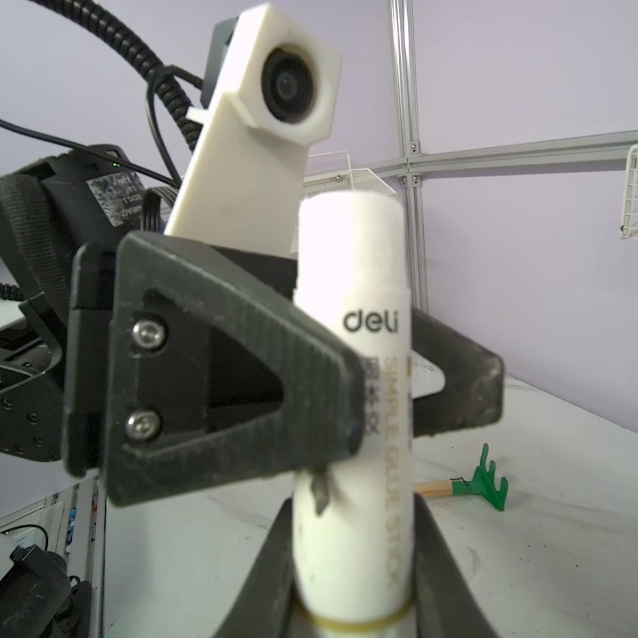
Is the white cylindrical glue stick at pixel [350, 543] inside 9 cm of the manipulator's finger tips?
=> yes
